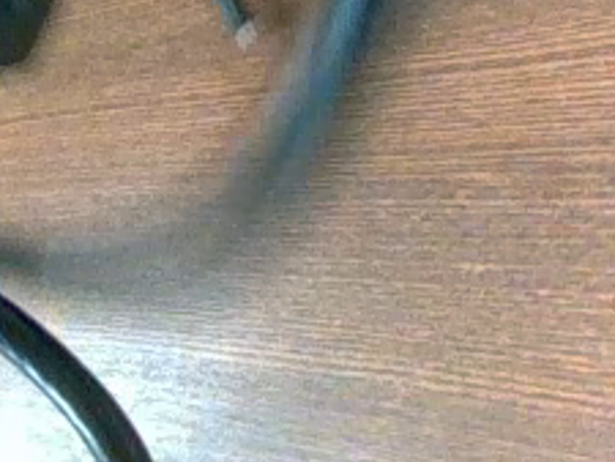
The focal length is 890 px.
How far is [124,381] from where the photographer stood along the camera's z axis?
380 millimetres

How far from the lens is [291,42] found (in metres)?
0.329

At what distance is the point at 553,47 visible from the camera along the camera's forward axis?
0.919 feet

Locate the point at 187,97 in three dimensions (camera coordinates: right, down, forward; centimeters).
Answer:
(-4.9, -5.4, 35.6)

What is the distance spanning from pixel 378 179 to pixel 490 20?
0.063m

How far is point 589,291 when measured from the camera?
27.8cm

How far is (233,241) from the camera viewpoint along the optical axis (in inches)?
13.61

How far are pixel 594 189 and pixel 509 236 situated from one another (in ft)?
0.094

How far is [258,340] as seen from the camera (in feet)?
1.121

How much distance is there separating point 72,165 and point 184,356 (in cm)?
10.3

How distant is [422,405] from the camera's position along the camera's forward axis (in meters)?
0.307

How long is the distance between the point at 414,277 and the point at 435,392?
0.125 feet

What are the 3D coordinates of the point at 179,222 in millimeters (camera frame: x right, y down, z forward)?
(-53, -4, 361)

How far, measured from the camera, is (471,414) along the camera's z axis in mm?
298

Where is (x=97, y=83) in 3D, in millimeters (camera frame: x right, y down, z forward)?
(-93, -65, 382)

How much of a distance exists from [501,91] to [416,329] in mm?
82

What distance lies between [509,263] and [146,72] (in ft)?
0.556

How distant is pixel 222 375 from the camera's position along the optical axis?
1.152ft
